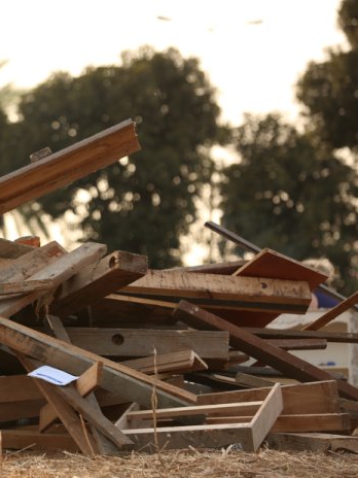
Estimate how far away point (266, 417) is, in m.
10.695
